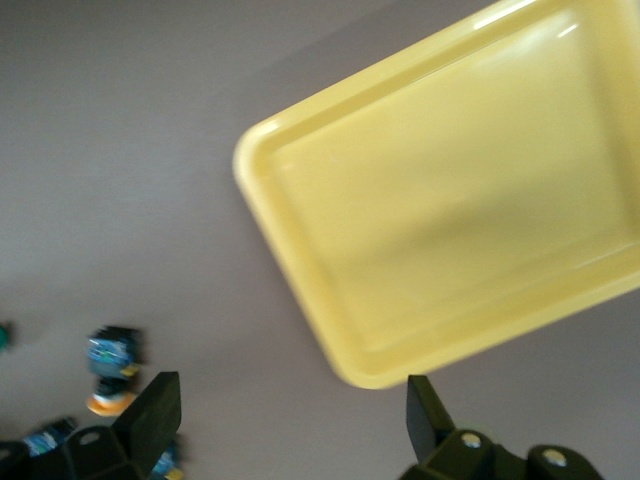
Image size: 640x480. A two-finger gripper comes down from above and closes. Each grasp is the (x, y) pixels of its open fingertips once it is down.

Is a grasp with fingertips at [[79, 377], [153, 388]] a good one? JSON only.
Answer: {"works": true}

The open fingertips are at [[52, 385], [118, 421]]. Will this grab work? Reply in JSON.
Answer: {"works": false, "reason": "slips"}

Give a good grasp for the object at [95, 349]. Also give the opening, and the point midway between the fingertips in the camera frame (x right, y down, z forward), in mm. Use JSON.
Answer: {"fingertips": [[88, 346], [144, 372]], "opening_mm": 62, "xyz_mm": [-211, 121, 393]}

